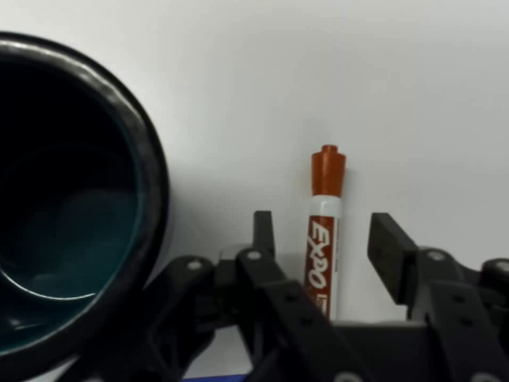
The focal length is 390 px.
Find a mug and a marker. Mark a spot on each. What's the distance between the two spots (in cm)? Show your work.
Mug: pixel (148, 175), depth: about 11.8 cm
Marker: pixel (327, 175), depth: about 21.2 cm
Offset in the image plane: about 7.3 cm
Depth offset = 21.2 - 11.8 = 9.4 cm
Total distance = sqrt(offset in the image plane^2 + depth offset^2) = sqrt(7.3^2 + 9.4^2) = 11.9 cm
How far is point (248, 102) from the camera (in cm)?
22.5
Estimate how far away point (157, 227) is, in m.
0.118
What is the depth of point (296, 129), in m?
0.227
